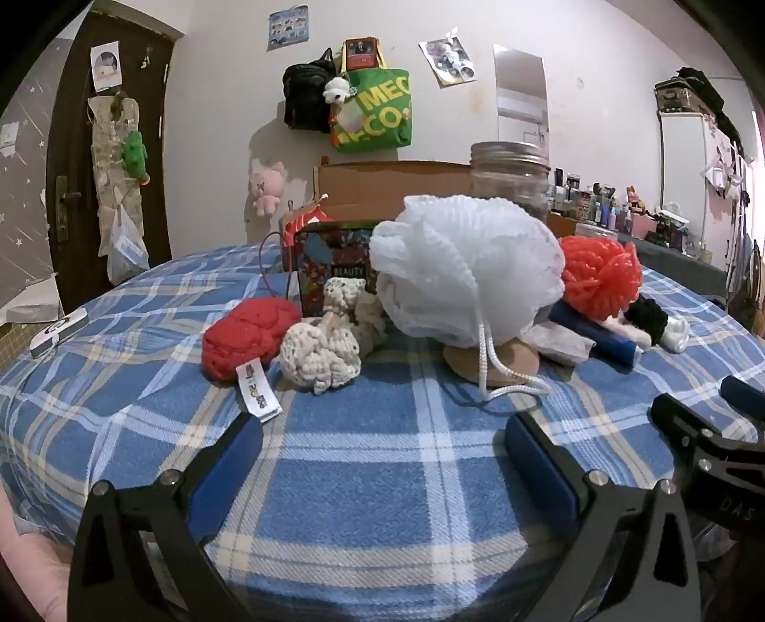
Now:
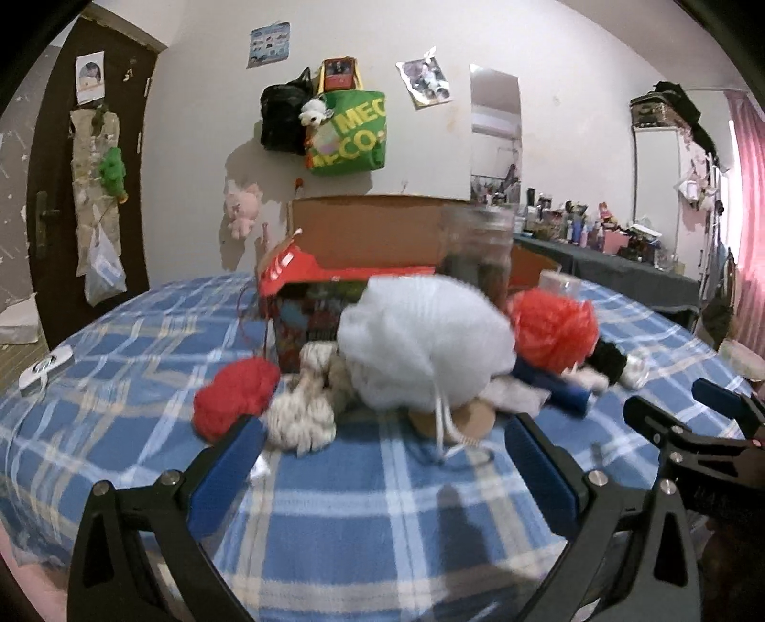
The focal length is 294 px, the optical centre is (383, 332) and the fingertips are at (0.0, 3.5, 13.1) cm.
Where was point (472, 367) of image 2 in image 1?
[518, 289]
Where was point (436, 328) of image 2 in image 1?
[480, 239]
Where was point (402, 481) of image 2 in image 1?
[438, 422]
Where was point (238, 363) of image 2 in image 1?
[255, 301]
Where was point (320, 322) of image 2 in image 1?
[347, 256]
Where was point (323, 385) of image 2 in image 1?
[349, 321]
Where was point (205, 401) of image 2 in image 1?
[215, 336]
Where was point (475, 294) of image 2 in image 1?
[520, 209]
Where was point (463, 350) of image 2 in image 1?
[509, 267]
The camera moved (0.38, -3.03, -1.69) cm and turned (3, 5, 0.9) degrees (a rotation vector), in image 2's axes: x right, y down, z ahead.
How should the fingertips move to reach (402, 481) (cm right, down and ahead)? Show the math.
Same point in image 1: (438, 422)
Lens distortion: too large to triangulate
Depth by eye: about 13.3 cm
Right of the camera: about 1.0 cm
Down from the camera: about 7.4 cm
Offset = (right, down, depth) - fingertips = (1.0, 7.4, 13.3) - (0.0, 3.5, 13.1) = (1.0, 3.9, 0.2) cm
Between the fingers? no
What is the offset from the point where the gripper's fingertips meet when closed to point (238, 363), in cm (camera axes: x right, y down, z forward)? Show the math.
Same point in image 1: (255, 301)
Lens distortion: too large to triangulate
Depth by eye: about 17.4 cm
Right of the camera: about -9.4 cm
Down from the camera: about 2.1 cm
Offset = (right, down, depth) - fingertips = (-9.4, 2.1, 17.4) - (0.0, 3.5, 13.1) = (-9.4, -1.4, 4.3) cm
Between the fingers? no
